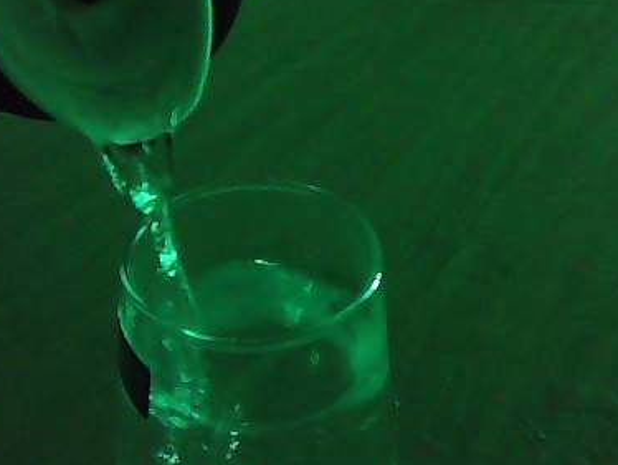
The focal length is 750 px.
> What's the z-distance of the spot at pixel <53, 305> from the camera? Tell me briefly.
The spot at pixel <53, 305> has a depth from the camera of 482 mm.
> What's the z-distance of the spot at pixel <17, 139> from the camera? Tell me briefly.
The spot at pixel <17, 139> has a depth from the camera of 636 mm.
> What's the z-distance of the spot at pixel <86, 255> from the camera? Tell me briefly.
The spot at pixel <86, 255> has a depth from the camera of 520 mm.
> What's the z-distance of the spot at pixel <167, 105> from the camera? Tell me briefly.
The spot at pixel <167, 105> has a depth from the camera of 152 mm.
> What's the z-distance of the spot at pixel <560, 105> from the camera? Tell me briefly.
The spot at pixel <560, 105> has a depth from the camera of 685 mm.
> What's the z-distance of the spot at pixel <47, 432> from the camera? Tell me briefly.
The spot at pixel <47, 432> has a depth from the camera of 407 mm.
